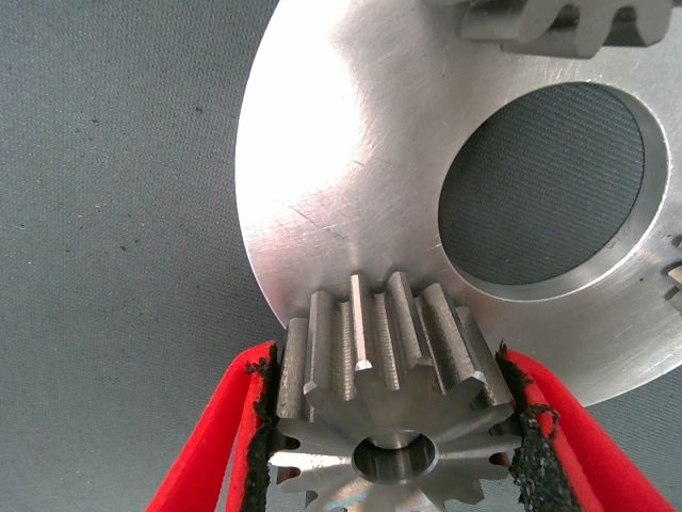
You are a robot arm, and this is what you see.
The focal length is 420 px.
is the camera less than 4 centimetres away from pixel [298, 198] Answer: No
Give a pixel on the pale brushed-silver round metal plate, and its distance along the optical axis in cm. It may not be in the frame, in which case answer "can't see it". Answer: [352, 204], 9.3 centimetres
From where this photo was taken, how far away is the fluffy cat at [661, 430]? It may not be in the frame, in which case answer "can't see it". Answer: can't see it
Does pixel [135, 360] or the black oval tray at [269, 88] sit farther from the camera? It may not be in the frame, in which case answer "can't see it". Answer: can't see it
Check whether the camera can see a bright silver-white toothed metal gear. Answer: Yes
